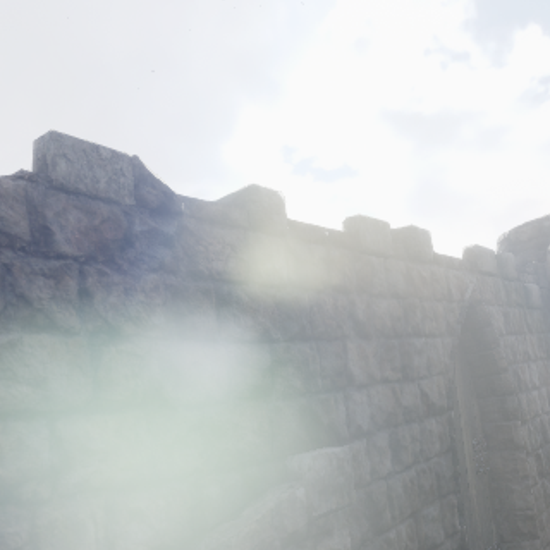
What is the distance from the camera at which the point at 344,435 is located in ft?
14.6

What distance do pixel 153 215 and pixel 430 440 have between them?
3.83 meters

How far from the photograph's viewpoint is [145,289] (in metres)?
3.30

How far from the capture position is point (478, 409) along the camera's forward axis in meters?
7.54

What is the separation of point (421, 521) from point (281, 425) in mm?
2335

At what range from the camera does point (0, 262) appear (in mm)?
2662

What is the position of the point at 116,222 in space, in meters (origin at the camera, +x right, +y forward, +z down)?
(-0.95, 3.25, -0.30)

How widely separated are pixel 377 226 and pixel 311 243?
1032 millimetres

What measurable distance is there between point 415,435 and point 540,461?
147 inches

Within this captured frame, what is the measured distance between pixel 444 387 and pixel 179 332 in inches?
148

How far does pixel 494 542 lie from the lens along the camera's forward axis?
7.05 m

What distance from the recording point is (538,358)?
889cm

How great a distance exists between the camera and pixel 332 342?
15.1ft

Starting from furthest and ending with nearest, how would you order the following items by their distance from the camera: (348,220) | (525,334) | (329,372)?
(525,334)
(348,220)
(329,372)

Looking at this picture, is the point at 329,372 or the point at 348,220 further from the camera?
the point at 348,220

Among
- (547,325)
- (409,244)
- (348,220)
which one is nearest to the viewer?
(348,220)

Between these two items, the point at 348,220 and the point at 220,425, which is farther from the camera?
the point at 348,220

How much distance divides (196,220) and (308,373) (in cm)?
146

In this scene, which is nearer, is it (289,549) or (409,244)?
(289,549)

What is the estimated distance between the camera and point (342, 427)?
4459 mm

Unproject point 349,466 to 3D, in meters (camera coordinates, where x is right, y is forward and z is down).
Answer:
(0.52, 3.85, 1.36)

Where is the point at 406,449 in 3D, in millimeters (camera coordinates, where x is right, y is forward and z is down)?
(1249, 5249, 1681)

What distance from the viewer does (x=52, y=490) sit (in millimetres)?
2576
